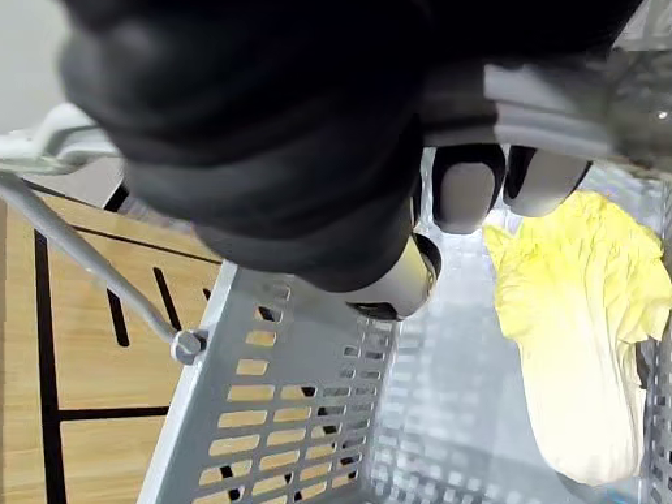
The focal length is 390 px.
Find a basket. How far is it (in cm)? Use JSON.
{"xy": [318, 418], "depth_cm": 27.5}
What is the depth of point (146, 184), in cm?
5.9
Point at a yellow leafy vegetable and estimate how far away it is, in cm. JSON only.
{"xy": [602, 281], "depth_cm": 23.3}
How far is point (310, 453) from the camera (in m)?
0.271
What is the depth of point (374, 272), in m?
0.087
